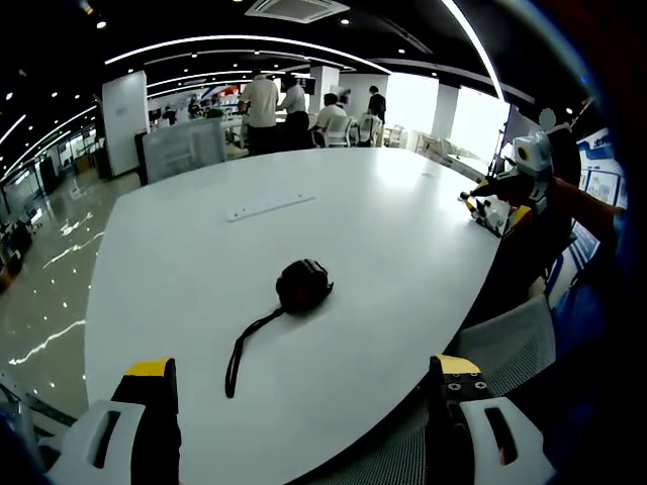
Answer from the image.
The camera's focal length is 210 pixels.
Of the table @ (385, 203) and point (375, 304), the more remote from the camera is the table @ (385, 203).
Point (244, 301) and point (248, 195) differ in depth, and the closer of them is point (244, 301).
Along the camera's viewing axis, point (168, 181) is 798 mm out.
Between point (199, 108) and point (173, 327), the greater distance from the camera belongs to point (199, 108).
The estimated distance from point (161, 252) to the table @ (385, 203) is 693 mm.
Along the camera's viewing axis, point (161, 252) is 441 mm out.
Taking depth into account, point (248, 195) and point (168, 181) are 500 mm apart.
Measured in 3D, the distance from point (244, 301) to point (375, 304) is 237 mm.
